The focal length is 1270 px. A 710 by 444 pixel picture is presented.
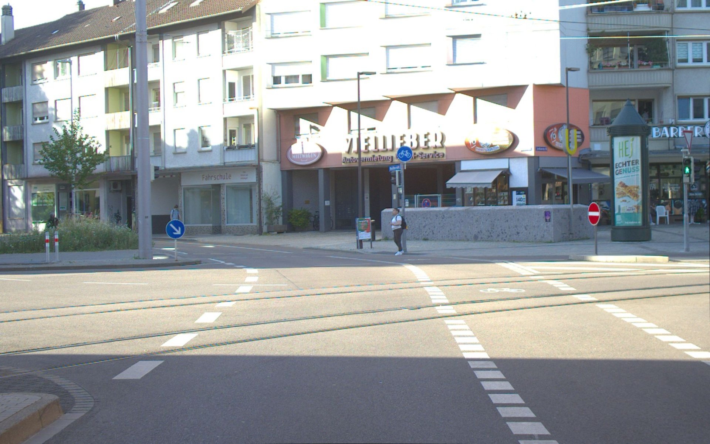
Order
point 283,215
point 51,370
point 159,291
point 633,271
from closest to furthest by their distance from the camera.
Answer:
point 51,370 < point 159,291 < point 633,271 < point 283,215

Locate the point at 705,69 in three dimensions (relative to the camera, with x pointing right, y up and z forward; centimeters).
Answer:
(1751, 730, 6283)

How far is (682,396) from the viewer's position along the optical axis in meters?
10.4

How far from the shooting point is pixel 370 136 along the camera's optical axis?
6768 centimetres

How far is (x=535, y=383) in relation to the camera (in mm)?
10979

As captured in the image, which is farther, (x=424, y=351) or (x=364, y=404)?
(x=424, y=351)

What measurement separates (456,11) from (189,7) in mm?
24436

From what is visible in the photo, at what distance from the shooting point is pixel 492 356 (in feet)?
42.2

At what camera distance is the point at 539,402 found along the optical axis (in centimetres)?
1004

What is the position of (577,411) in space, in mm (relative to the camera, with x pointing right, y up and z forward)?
(1712, -1469, 9653)

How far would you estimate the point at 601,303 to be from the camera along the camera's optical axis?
18.8 metres

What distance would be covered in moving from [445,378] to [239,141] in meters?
63.4

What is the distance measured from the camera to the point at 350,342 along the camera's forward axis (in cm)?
1427

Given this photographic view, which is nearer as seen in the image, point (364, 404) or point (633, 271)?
point (364, 404)

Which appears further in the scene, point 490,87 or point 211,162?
point 211,162

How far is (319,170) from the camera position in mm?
73807

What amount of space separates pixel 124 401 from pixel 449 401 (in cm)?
257

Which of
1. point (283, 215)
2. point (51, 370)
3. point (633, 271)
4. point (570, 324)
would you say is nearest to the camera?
point (51, 370)

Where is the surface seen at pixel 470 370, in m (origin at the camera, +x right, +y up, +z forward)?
(1.10, -1.42, 11.89)

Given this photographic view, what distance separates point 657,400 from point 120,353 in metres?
5.90

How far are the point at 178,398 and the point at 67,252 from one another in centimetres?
3095

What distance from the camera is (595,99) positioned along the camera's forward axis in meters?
61.9

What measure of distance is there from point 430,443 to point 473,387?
8.26 ft
